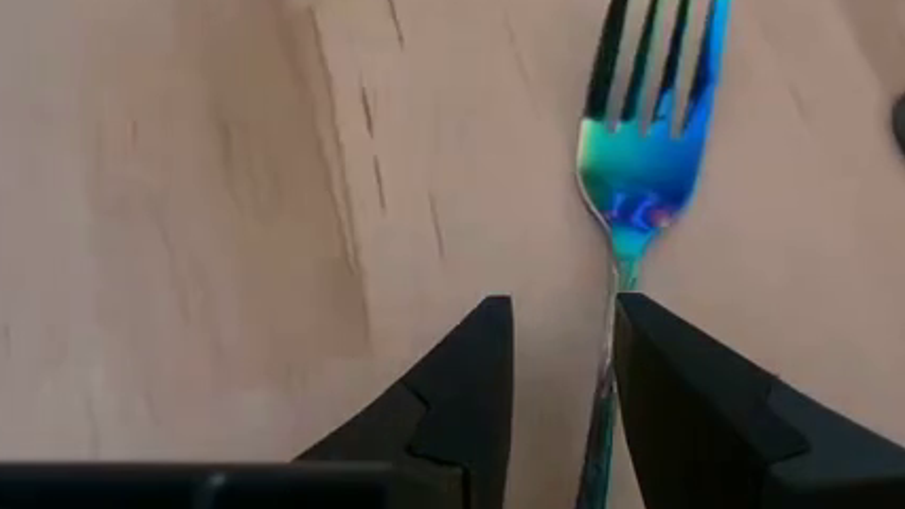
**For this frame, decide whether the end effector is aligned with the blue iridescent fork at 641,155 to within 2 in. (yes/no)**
Yes

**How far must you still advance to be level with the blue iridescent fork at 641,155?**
3.0 cm

